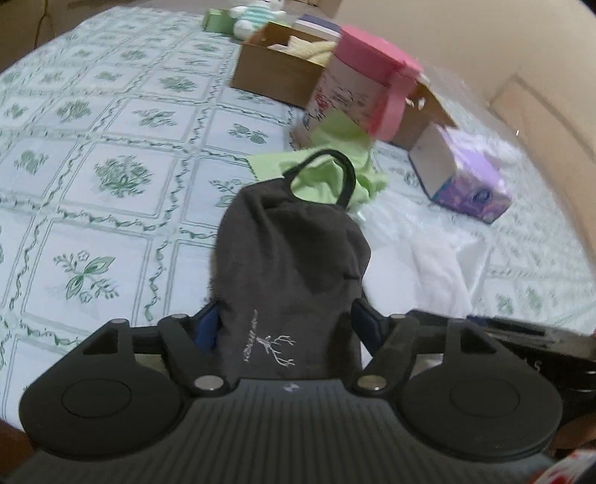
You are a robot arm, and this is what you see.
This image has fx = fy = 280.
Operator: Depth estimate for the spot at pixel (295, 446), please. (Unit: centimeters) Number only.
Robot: 4.0
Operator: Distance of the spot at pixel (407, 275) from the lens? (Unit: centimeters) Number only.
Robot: 20.5
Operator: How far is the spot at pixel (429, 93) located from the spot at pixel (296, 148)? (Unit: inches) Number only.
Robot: 14.2
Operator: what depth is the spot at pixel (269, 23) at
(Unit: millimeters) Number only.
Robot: 395
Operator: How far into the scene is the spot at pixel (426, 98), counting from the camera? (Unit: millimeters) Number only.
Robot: 449
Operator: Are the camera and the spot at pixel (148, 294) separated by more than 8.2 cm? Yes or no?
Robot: yes
